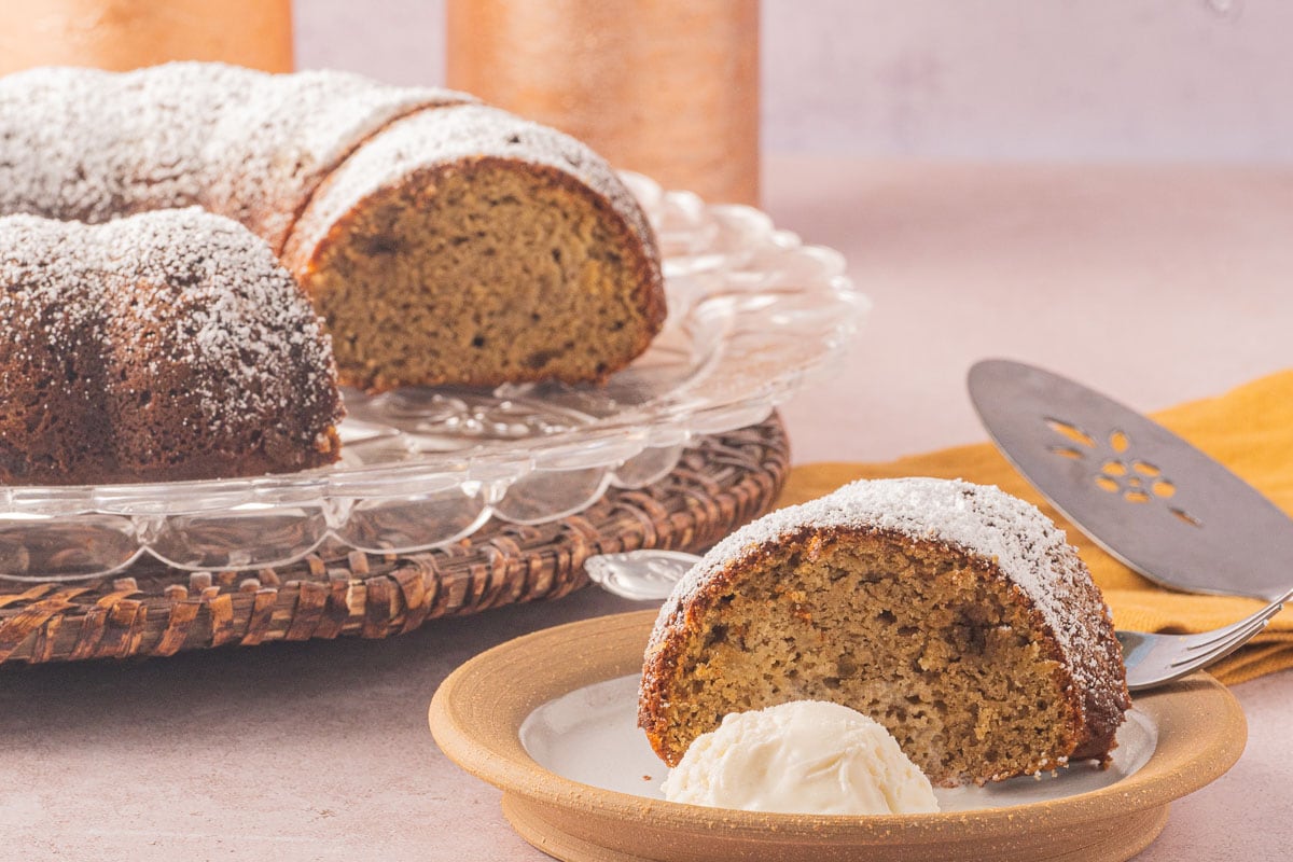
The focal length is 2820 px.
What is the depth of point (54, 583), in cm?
64.6
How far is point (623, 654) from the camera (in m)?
0.603
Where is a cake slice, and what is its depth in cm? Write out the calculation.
Position in the image: (899, 629)
Edge pixels: (658, 617), (1116, 645)
Apparent span = √((1116 − 658)² + (645 − 617)²) = 459 px
True span ≈ 9.3 cm
Distance from the camera = focal length × true span / apparent span = 2820 × 9.3 / 459 = 57.1 cm
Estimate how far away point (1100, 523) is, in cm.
73.2
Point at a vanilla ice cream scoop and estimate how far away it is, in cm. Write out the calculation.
Position in the image: (801, 765)
Edge pixels: (681, 760), (927, 778)
Apparent span = √((927 − 681)² + (778 − 760)²) = 247 px
True span ≈ 4.7 cm
Distance from the camera = focal length × true span / apparent span = 2820 × 4.7 / 247 = 53.7 cm
